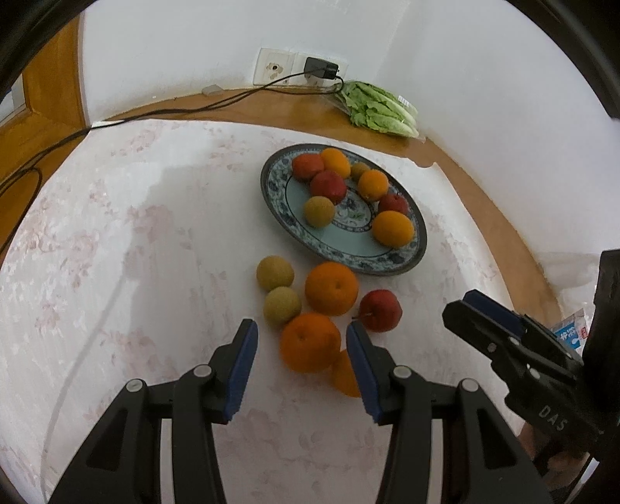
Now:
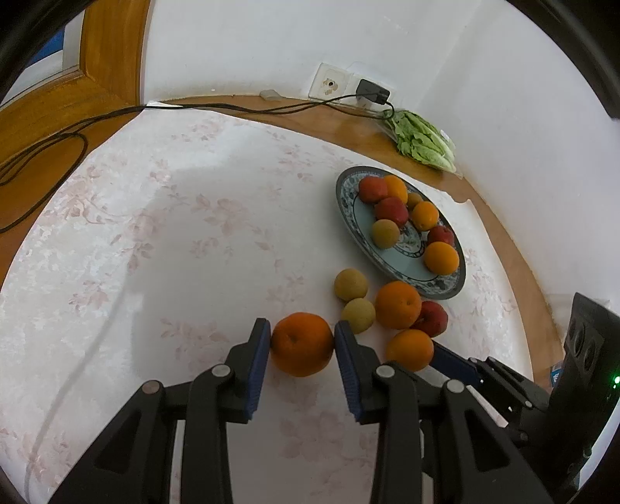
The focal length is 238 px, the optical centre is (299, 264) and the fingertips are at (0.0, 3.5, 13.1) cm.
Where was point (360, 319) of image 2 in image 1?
[280, 309]
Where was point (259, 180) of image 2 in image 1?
[188, 180]
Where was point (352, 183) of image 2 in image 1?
[286, 164]
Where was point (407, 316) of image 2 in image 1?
[338, 301]
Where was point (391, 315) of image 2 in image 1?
[321, 301]
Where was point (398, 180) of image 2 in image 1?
[339, 152]
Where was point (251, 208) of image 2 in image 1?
[176, 210]
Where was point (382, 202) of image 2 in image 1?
[315, 179]
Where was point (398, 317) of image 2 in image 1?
[330, 303]
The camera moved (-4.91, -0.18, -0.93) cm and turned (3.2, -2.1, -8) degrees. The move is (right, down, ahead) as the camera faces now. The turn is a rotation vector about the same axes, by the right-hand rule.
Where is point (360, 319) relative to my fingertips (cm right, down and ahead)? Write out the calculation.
Same point in image 1: (280, 309)
Lens distortion: small
Without the rotation = (280, 309) rotated by (-3.2, 2.1, 8) degrees = (281, 320)
Parallax in x = 281 − 360 = -79 px
Pixels from centre = 281 − 299 = -18 px
Depth = (focal length × move right − pixels from centre × move ahead) / parallax = (238 × (-4.91) − (-18) × (-0.93)) / (-79) = (-1168.58 − 16.74) / (-79) = -1185.32 / (-79) = 15.0 cm
Right of the camera ≈ 4.0 cm
Down from the camera ≈ 3.6 cm
From the fingertips = (right, down, depth) − fingertips = (4.0, 3.6, 15.0) − (0.0, 3.5, 13.1) = (4.0, 0.1, 1.9) cm
If I closed now, would that point be between the fingertips? no
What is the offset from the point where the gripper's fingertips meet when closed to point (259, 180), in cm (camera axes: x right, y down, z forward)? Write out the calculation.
Same point in image 1: (188, 180)
Lens distortion: too large to triangulate
Estimated depth ≈ 21.3 cm
Right of the camera ≈ -3.8 cm
Down from the camera ≈ -7.9 cm
From the fingertips = (right, down, depth) − fingertips = (-3.8, -7.9, 21.3) − (0.0, 3.5, 13.1) = (-3.8, -11.4, 8.2) cm
If I closed now, would that point be between the fingertips? no
